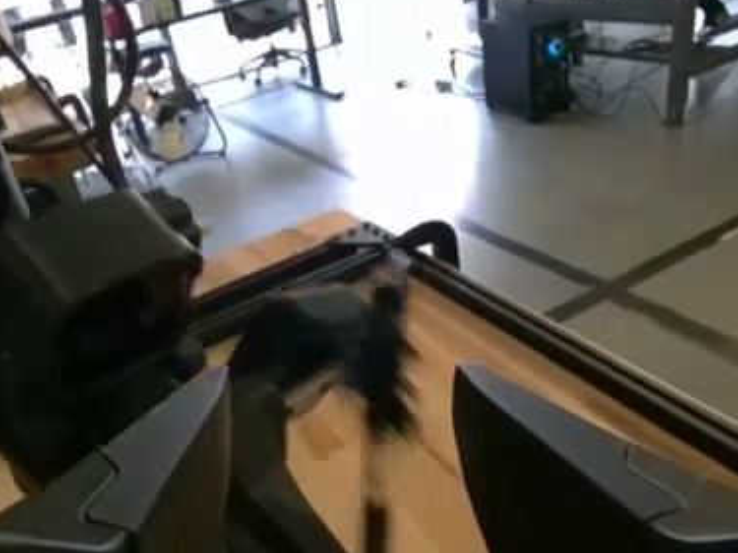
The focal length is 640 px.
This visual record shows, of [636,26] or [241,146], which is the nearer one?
[636,26]

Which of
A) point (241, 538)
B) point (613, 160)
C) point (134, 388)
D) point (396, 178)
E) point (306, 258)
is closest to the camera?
point (241, 538)

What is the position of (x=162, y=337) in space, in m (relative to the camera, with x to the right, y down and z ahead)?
(-0.064, 0.019, 0.193)

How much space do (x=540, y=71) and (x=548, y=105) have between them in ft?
0.59

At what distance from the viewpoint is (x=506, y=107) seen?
3.52 meters

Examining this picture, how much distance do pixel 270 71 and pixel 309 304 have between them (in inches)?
189.79

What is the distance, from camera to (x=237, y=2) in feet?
13.38

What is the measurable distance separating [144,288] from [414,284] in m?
0.51

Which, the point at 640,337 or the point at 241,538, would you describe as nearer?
the point at 241,538

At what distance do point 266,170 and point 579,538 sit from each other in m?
3.42

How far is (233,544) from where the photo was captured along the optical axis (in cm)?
16.1

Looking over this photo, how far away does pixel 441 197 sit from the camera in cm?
279.3

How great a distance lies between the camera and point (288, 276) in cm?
69.9

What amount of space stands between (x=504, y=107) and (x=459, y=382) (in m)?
3.62

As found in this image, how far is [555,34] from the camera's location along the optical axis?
3313 mm

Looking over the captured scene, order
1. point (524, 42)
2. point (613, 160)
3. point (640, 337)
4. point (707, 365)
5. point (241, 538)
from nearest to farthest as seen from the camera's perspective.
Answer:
point (241, 538)
point (707, 365)
point (640, 337)
point (613, 160)
point (524, 42)

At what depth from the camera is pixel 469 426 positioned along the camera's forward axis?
0.332 feet

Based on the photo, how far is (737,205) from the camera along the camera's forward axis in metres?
2.39

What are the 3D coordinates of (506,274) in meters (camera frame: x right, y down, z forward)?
(0.452, -0.006, 2.219)

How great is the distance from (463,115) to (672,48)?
1022 mm

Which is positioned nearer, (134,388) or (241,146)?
(134,388)

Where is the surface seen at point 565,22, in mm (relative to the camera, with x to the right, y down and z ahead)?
(956, -1247, 3312)

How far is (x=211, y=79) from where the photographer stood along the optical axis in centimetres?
442.3
